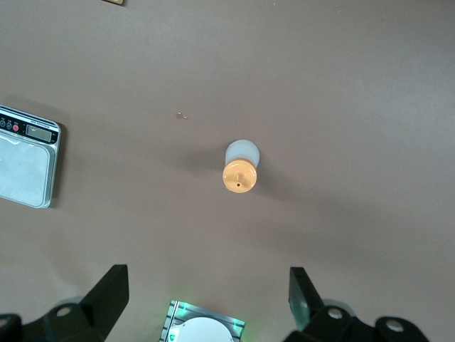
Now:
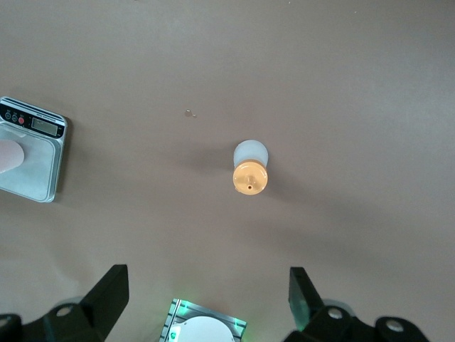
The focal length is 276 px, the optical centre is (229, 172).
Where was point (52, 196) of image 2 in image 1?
[48, 201]
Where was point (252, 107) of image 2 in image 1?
[241, 107]
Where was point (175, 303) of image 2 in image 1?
[174, 305]
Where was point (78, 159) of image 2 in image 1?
[73, 165]
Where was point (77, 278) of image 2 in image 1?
[75, 283]
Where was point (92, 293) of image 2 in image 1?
on the gripper
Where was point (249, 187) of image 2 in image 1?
[238, 185]
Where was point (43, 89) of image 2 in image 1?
[37, 96]
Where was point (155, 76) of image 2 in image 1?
[145, 80]
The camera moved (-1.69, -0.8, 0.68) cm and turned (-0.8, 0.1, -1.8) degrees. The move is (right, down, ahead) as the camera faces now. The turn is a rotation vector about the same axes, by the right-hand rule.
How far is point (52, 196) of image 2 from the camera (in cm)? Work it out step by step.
Match in image 1: (48, 201)
Lens distortion: small
With the camera's turn undone = (48, 201) rotated by (0.8, -0.1, 1.8) degrees = (47, 191)
Disparity in x = 47 - 52 = -5 px, too small to triangulate
Estimated depth ≈ 60.5 cm
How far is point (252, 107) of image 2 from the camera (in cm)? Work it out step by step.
Match in image 1: (241, 107)
Lens distortion: small
With the camera's turn undone = (241, 107) rotated by (0.8, -0.1, 1.8) degrees = (243, 103)
Disparity in x = 243 - 252 = -9 px, too small to triangulate
Estimated depth ≈ 54.8 cm
